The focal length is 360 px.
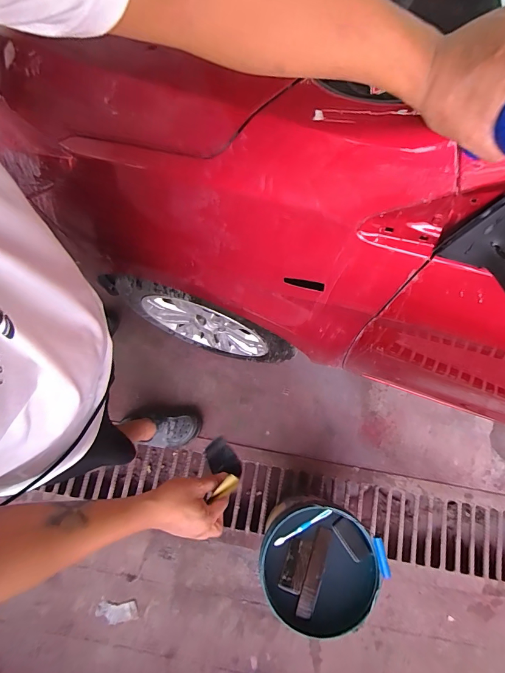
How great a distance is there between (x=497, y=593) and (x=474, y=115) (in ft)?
5.25

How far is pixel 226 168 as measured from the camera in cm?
52.2

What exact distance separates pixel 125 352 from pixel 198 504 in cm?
97.5

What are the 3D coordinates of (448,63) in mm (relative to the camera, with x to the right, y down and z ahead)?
(171, -238, 311)

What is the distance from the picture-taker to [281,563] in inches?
39.09

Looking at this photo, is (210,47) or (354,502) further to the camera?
(354,502)

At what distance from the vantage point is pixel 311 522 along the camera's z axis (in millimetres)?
1012

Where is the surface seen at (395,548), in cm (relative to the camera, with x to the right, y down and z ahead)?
(52.0, 77.2, 129.9)

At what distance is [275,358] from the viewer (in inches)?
44.85

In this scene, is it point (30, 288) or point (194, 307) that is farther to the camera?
point (194, 307)

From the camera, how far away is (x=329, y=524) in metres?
1.01

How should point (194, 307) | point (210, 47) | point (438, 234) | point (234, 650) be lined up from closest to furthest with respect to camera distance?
point (210, 47) → point (438, 234) → point (194, 307) → point (234, 650)

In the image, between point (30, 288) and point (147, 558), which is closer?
point (30, 288)

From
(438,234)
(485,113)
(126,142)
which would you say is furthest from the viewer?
(126,142)

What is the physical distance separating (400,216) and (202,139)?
29.9 cm

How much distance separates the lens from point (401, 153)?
0.43 meters

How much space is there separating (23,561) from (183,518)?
196mm

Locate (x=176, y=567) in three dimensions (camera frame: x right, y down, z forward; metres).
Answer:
(-0.258, 0.787, 1.216)

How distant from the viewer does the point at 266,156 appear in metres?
0.49

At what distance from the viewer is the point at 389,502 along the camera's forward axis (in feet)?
4.62

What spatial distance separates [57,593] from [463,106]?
168.1cm

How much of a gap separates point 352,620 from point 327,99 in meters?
1.15

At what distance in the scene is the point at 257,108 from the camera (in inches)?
18.05
